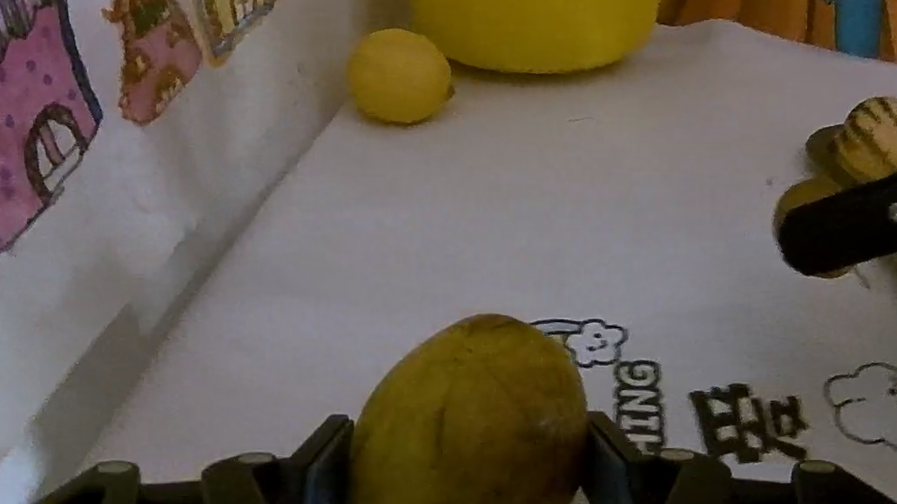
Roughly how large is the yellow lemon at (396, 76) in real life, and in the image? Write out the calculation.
Actual span ≈ 5.8 cm
Endpoints: (347, 76), (451, 76)
Apparent span = 451 - 347 = 104 px
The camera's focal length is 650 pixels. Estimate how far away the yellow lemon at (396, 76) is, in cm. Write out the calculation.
Depth = focal length * actual span / apparent span = 650 * 5.8 / 104 = 36.2 cm
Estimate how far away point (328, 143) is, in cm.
34.5
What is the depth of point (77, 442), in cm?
17.4
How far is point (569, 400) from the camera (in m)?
0.13
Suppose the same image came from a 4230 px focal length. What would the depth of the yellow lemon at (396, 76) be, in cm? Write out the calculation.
Depth = focal length * actual span / apparent span = 4230 * 5.8 / 104 = 235.9 cm
